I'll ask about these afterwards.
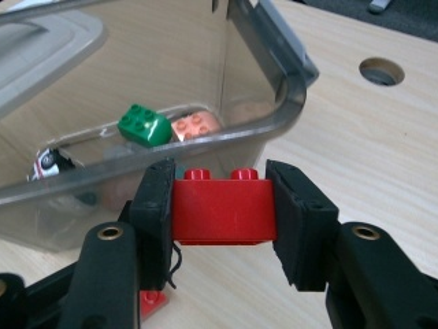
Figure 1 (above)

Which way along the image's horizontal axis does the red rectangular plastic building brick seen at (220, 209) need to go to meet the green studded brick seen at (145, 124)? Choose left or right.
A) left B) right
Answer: A
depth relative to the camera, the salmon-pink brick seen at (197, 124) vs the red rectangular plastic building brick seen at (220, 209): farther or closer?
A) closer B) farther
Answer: B
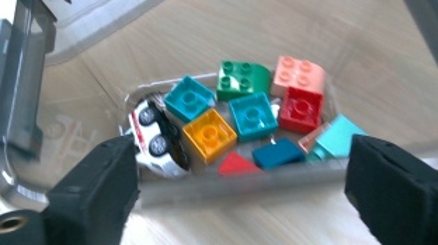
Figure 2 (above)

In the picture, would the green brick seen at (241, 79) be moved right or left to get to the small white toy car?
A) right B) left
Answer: B
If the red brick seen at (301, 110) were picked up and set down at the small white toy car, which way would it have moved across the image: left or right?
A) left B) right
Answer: A
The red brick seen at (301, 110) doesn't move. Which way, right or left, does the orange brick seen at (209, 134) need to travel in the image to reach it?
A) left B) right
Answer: B
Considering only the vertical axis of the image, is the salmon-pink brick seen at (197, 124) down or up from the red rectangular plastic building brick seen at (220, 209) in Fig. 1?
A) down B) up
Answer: B
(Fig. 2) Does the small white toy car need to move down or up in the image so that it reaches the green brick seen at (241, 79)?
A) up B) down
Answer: A
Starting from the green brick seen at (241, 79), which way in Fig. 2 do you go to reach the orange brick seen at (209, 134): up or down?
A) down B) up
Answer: A
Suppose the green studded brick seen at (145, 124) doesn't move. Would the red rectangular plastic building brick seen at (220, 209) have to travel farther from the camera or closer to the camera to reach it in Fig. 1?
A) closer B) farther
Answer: B
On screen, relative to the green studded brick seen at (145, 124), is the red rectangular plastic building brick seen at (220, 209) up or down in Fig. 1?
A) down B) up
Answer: A
